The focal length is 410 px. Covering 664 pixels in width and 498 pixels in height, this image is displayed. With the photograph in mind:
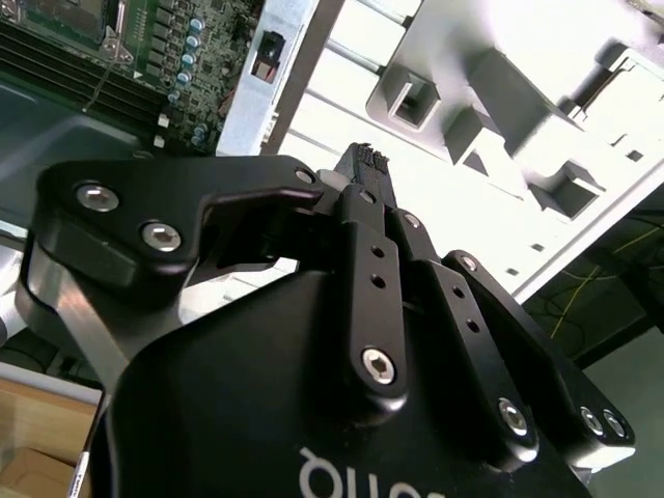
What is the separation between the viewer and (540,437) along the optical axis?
8.6 centimetres

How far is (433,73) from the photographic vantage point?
323mm

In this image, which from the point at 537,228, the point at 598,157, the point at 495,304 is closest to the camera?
the point at 495,304

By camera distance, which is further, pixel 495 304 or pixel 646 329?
pixel 646 329

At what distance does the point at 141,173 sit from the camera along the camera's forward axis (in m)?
0.09

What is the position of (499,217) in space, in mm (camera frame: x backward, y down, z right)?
(-412, -30, 170)

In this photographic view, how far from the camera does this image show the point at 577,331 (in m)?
1.70

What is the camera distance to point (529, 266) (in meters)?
0.45

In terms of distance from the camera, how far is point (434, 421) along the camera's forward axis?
7.6 cm

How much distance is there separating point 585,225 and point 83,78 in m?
0.48

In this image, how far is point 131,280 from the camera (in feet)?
0.23

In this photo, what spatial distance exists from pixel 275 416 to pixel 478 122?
12.19 inches

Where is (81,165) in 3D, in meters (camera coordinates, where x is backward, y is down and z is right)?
(-0.079, -0.016, -0.048)

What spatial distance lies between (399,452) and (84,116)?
0.38 m

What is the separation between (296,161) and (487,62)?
25.2 centimetres

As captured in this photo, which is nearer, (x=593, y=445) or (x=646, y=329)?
(x=593, y=445)

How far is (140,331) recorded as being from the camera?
71 millimetres

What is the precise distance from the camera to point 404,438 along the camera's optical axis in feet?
0.23

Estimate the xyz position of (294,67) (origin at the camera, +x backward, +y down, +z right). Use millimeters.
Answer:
(-313, -137, -27)

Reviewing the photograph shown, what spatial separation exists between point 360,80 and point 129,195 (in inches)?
11.46

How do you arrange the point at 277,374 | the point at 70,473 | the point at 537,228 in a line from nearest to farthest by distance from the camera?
the point at 277,374
the point at 537,228
the point at 70,473

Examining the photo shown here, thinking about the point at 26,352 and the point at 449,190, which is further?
the point at 26,352

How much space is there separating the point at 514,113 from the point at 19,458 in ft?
4.47
